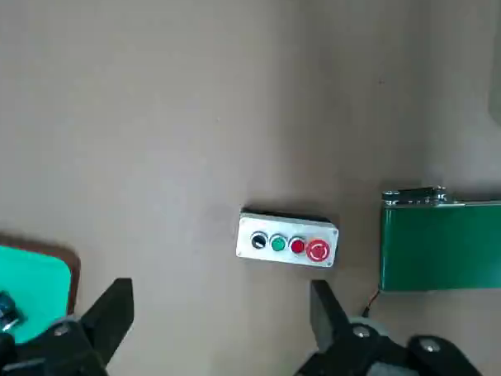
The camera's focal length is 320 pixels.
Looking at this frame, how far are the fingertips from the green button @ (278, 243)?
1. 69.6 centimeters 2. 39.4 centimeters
2
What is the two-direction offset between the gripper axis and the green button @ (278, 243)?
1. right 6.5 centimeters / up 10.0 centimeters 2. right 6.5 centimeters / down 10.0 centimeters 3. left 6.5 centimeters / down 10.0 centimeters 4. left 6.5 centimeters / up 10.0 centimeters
2
